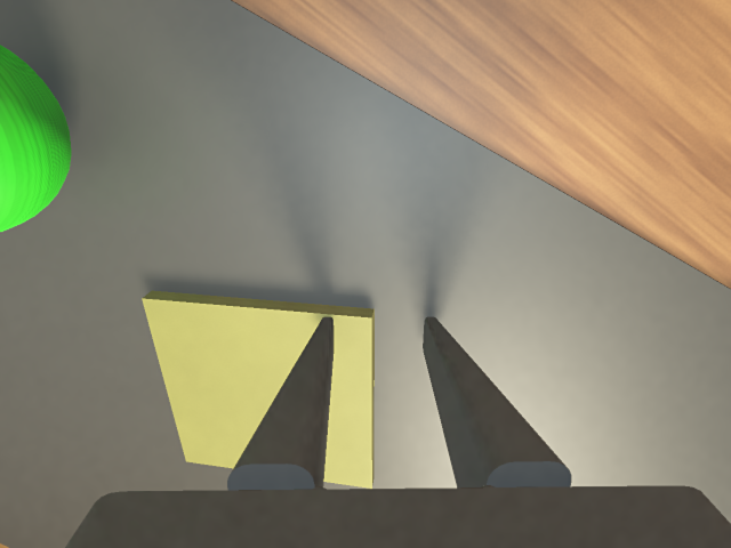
(1) How far away along the pointing direction is the tile from the gripper fingertips?
Solution: Looks like 0.012m.
(2) How far away along the pointing direction is point (242, 362) from the gripper fingertips?
Solution: Looks like 0.012m.
(3) How far away along the pointing direction is point (139, 104) from the gripper fingertips?
Solution: Looks like 0.012m.
(4) How far away along the pointing direction is point (149, 142) from the gripper fingertips?
Solution: Looks like 0.014m.
(5) Give the two-axis move, ignoring depth, that centers the gripper on point (242, 362).
Solution: The offset is 0.061m to the left and 0.020m down.
(6) Which side of the fingers is the tile on, and how far over?
Solution: About 0.058m to the left, I think.
(7) How far laterally do the gripper fingers have to travel to be aligned with point (149, 142)?
Solution: 0.087m to the left, roughly.
(8) In the gripper's frame, what is the left/right and up/down move toward point (139, 104)?
Solution: 0.088m to the left and 0.089m up to line up with point (139, 104).
